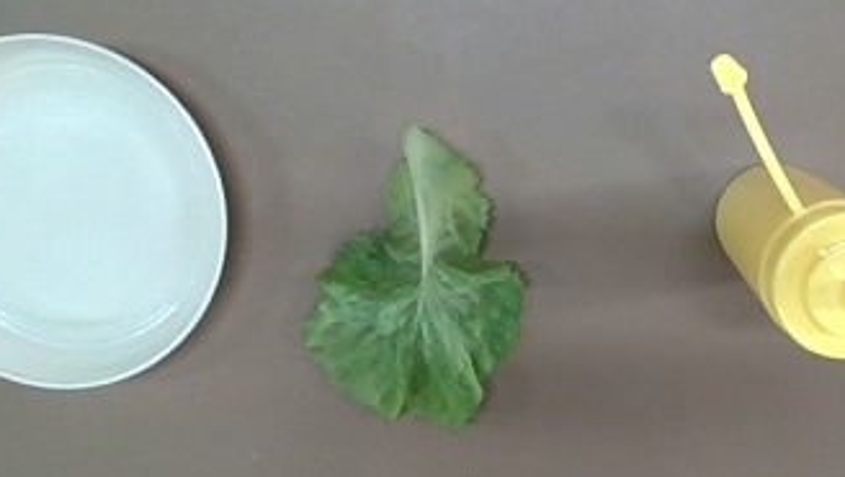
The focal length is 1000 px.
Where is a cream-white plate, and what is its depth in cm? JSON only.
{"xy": [45, 181], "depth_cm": 56.5}
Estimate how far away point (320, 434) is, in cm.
59.4
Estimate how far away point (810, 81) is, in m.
0.551
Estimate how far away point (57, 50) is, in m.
0.544
